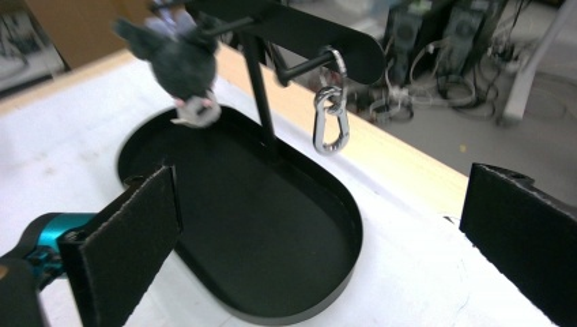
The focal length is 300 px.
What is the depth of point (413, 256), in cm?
26.6
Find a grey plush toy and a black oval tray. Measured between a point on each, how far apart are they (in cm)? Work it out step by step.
Grey plush toy: at (170, 44), depth ≈ 28.1 cm
Black oval tray: at (271, 241), depth ≈ 28.4 cm
Difference in the image plane ≈ 21.2 cm
Depth difference = 28.4 - 28.1 = 0.3 cm
Distance = sqrt(difference in the image plane^2 + depth difference^2) = sqrt(21.2^2 + 0.3^2) = 21.2 cm
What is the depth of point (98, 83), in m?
0.481
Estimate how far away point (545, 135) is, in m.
1.224
